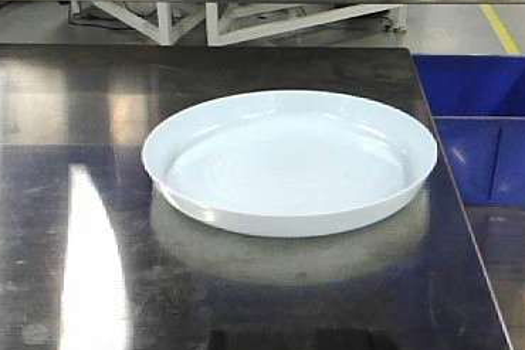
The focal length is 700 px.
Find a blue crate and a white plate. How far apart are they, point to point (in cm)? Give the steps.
Blue crate: at (504, 162), depth ≈ 98.4 cm
White plate: at (264, 162), depth ≈ 46.8 cm
Gap in the image plane ≈ 31.2 cm
Depth gap = 98.4 − 46.8 = 51.6 cm
Straight-line distance = √(gap in the image plane² + depth gap²) = √(31.2² + 51.6²) = 60.3 cm
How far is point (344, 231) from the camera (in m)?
0.39
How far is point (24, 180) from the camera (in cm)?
44.4
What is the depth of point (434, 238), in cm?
38.7
